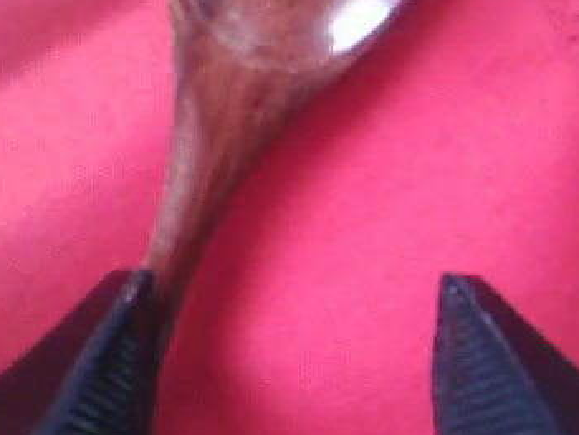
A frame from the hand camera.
Operator: Less than 0.099 metres from the camera: is that where point (387,58) is?
Robot: Nope.
Operator: What's the camera's distance to point (78,414)? A rough figure will do.
Robot: Roughly 0.08 metres.
Operator: For this image, is point (270,303) less than 0.25 metres away from the camera?
Robot: Yep.
